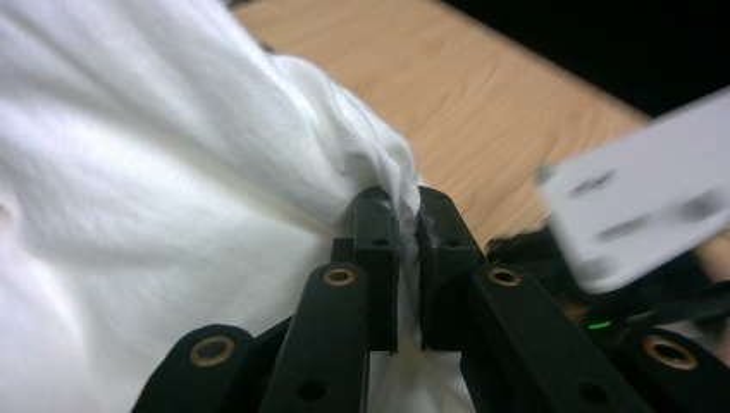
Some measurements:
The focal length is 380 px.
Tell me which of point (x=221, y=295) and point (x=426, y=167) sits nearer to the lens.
point (x=221, y=295)
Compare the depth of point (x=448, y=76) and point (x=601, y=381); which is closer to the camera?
point (x=601, y=381)
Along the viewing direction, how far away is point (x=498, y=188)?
286 mm
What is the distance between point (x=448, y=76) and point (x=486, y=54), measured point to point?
60 mm
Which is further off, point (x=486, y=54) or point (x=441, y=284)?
point (x=486, y=54)
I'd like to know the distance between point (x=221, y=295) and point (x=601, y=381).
166 mm
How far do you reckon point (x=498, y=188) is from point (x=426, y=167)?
57 mm
